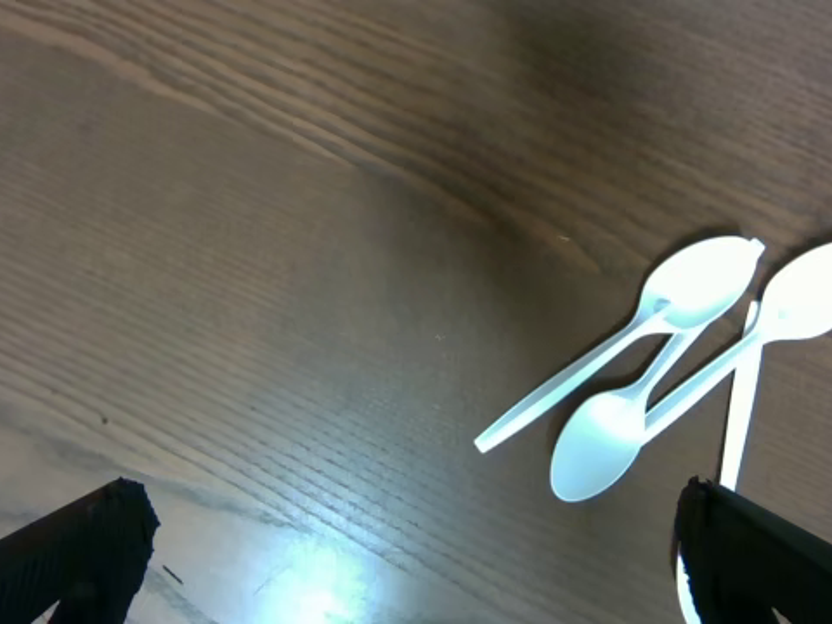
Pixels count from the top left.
(1) The white spoon seen at (699, 283): still ahead of the fingertips after they advance 10 centimetres in the direction they face? Reply YES or NO.
Solution: YES
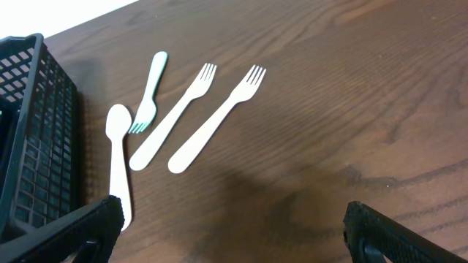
(2) The fork seen at (184, 156): still ahead of the fingertips after they advance 34 centimetres in the direction they face? Reply YES or NO.
Solution: NO
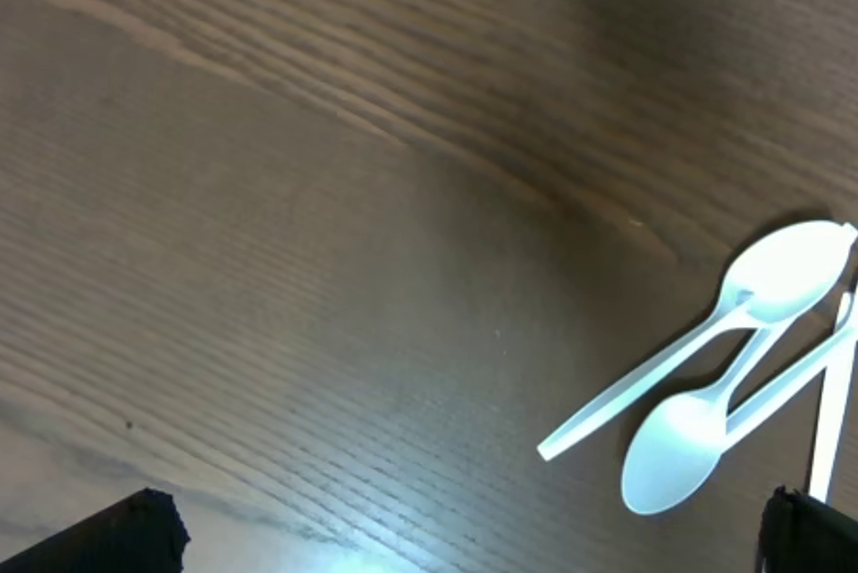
(3) The white spoon seen at (786, 273): still ahead of the fingertips after they advance 30 centimetres in the direction they face? Reply YES or NO.
Solution: NO
